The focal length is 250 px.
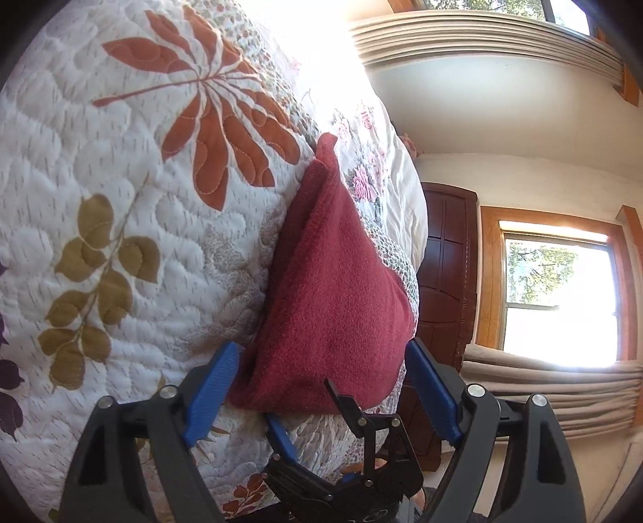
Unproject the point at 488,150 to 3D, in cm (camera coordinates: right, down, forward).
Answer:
(146.4, -108.3, 160.3)

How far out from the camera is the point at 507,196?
1414 millimetres

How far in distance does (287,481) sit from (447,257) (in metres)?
1.49

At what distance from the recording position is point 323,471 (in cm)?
27.3

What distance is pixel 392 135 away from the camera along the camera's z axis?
104.4 cm

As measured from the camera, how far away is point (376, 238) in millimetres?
598

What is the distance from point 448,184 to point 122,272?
206.6 centimetres

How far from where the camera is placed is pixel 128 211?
0.296ft

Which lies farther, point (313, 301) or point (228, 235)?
point (313, 301)

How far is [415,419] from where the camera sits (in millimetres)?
1067

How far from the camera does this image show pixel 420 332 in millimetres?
1263

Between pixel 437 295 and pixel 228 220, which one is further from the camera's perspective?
pixel 437 295

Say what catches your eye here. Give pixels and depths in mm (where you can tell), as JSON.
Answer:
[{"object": "bright window", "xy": [558, 298]}, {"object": "folded dark-red fleece cloth", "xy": [333, 281]}, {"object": "leaf-patterned quilt", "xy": [121, 201], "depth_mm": 85}, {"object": "dark wooden door", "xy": [445, 281], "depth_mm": 1335}]

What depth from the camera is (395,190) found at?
105.6cm

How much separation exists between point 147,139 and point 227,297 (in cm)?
11.5

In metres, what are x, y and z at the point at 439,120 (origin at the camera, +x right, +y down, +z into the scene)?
(0.951, -1.233, 1.544)

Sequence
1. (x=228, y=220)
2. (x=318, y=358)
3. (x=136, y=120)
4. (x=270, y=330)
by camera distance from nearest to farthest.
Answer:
(x=136, y=120) → (x=228, y=220) → (x=270, y=330) → (x=318, y=358)

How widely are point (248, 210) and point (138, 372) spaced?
130mm
